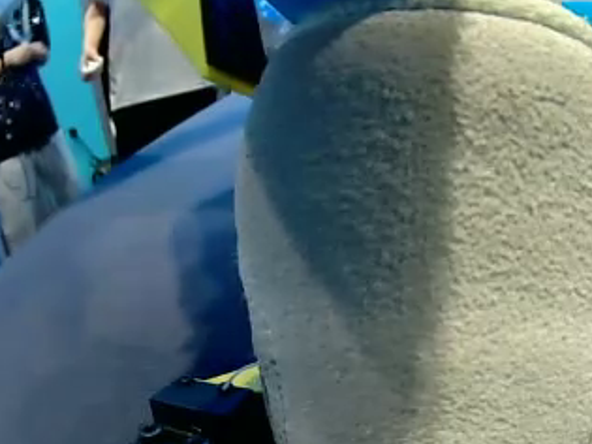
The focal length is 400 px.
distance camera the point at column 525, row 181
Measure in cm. Approx. 4.8 cm
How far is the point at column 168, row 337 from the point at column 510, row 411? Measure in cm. Approx. 17.3 cm
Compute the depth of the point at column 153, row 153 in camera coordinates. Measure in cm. Approx. 51.3 cm
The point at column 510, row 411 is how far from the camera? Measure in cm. Approx. 4.9 cm
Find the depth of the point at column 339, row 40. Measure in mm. Approx. 56 mm
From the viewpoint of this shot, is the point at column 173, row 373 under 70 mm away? Nope
